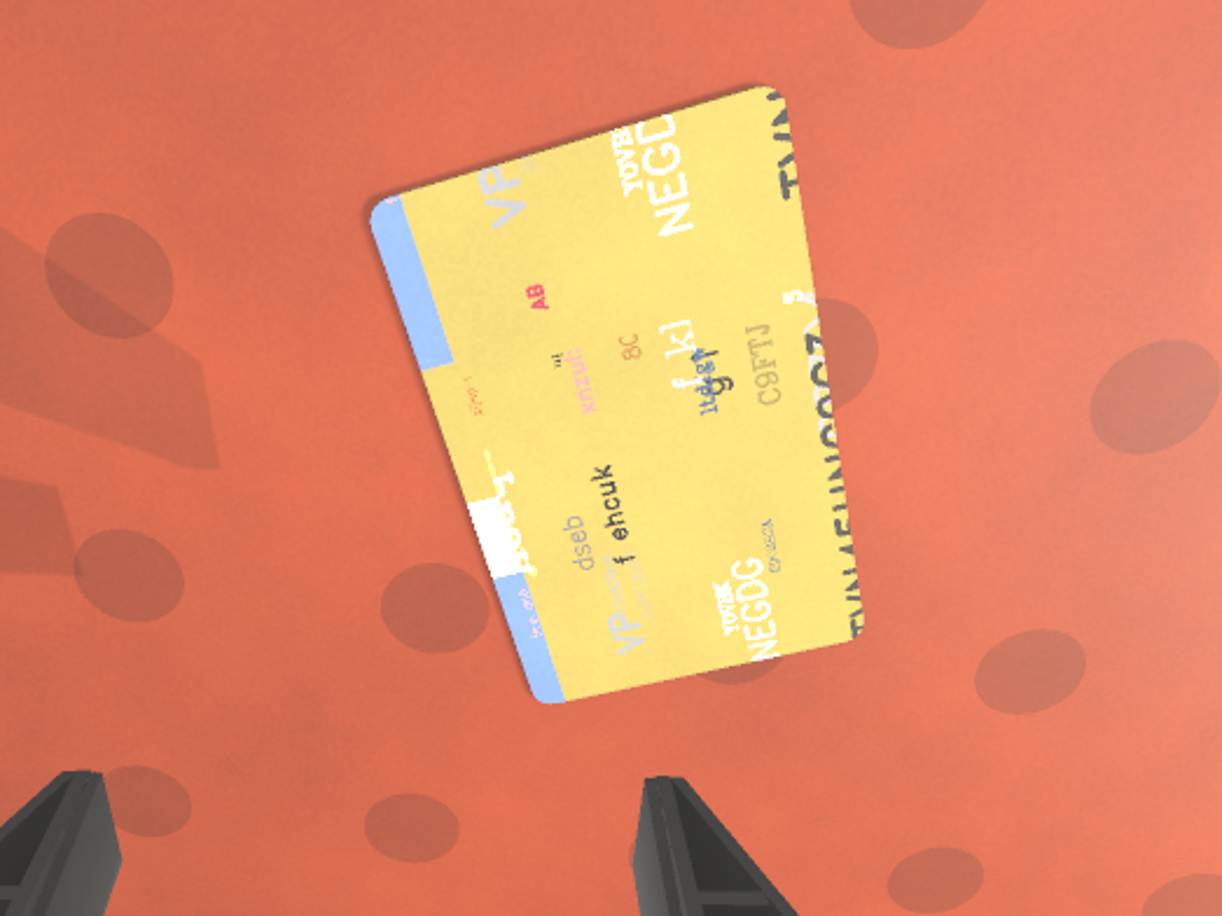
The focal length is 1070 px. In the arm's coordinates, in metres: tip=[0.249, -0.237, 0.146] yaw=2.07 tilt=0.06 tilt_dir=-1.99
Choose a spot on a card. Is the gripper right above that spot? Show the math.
Card: pixel (636, 396)
Going straight down, the gripper lands at: (411, 595)
Gap right in the picture ≈ 0.032 m
Gap up in the picture ≈ 0.035 m
Picture right, in the arm's axes = (cos(yaw), sin(yaw)) = (cos(2.07), sin(2.07)) = (-0.479, 0.878)
Picture up, in the arm's axes = (-sin(yaw), cos(yaw)) = (-0.878, -0.479)
Move = gap right × picture right + gap up × picture up = 0.032 × (-0.479, 0.878) + 0.035 × (-0.878, -0.479) = (-0.046, 0.011) m
Target = tip + move = (0.249, -0.237) + (-0.046, 0.011) = (0.203, -0.226) m
Length of the move = √((-0.046)² + 0.011²) = 0.047 m
Lined up (within 0.02 m)? 0.047 ≥ 0.02, so no
